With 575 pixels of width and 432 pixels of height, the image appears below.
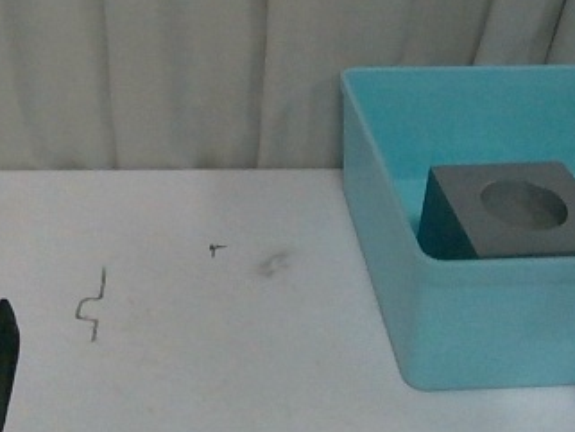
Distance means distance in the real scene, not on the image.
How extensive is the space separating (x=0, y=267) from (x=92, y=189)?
0.110 meters

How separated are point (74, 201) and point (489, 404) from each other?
0.342 m

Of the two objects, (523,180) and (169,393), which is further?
(523,180)

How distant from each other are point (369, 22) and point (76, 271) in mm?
282

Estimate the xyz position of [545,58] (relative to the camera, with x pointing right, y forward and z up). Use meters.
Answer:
(0.206, 0.582, 0.127)

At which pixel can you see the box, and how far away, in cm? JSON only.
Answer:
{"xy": [498, 330], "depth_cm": 39.9}

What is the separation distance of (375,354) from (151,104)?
26.3cm

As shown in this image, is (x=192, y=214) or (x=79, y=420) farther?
(x=192, y=214)

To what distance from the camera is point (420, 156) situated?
1.954 ft

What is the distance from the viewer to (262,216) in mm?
565

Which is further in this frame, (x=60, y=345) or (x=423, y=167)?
(x=423, y=167)

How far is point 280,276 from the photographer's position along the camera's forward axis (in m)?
0.510

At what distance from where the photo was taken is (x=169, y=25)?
521 millimetres

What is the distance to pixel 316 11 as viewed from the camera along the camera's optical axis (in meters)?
0.516

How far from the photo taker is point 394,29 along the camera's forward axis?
541 millimetres

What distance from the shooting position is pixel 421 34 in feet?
1.825

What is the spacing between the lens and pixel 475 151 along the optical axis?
60.0 cm

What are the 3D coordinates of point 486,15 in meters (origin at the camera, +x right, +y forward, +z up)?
(0.152, 0.551, 0.154)
